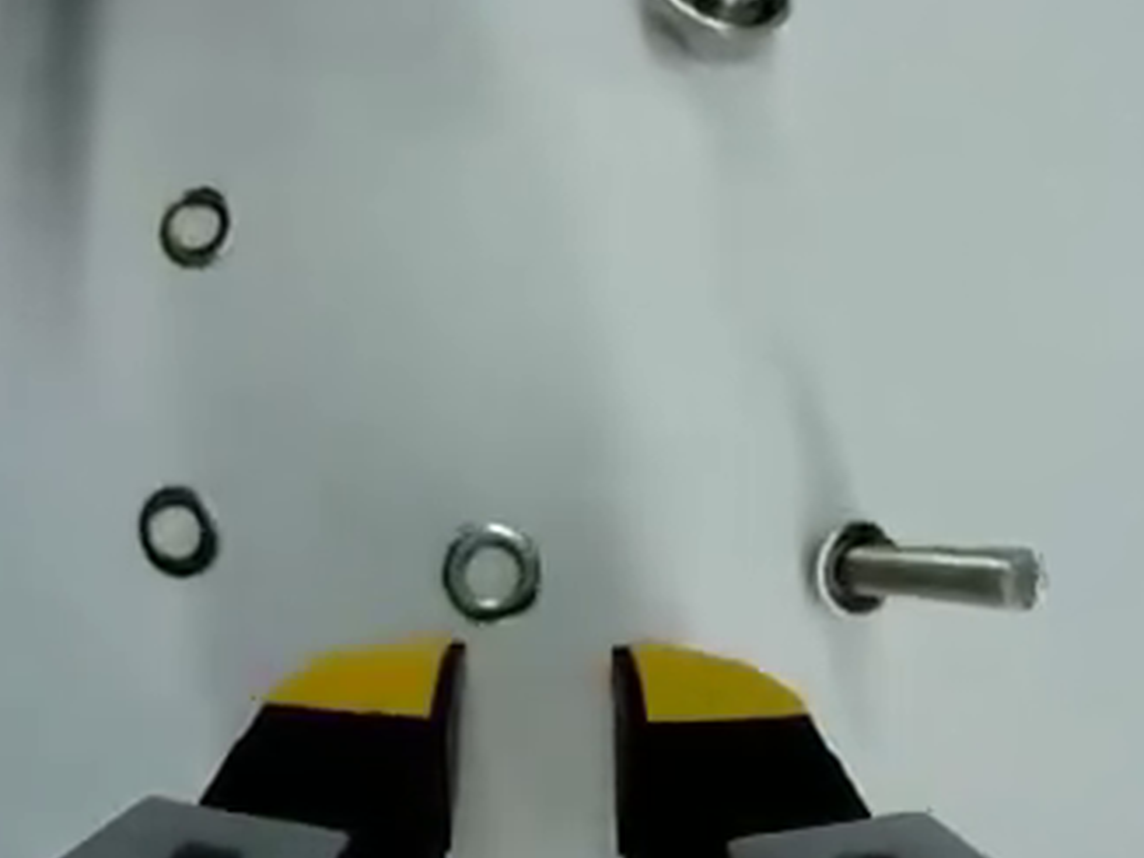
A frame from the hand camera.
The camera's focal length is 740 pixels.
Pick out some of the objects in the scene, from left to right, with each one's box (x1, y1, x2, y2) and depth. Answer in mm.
metal washer ring: [441, 522, 542, 623]; 139 mm
silver metal bolt: [815, 522, 1043, 613]; 124 mm

